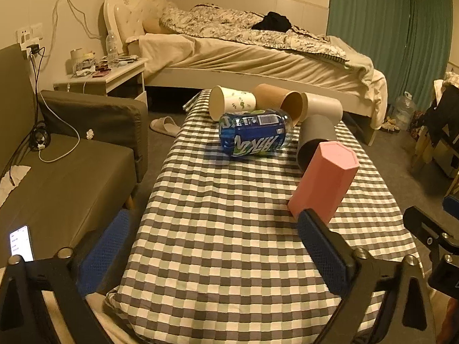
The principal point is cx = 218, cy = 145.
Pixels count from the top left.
> Tell me the coordinates of the white printed cup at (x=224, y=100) in the camera's frame of reference, where the axes are x right, y down, z forward, in centimetres.
(2.2, -9.4, 37.6)
> Where would the blue bottle be in the camera's coordinate system (x right, y down, z forward)? Give x, y, z in centimetres.
(6.4, -2.8, 29.7)
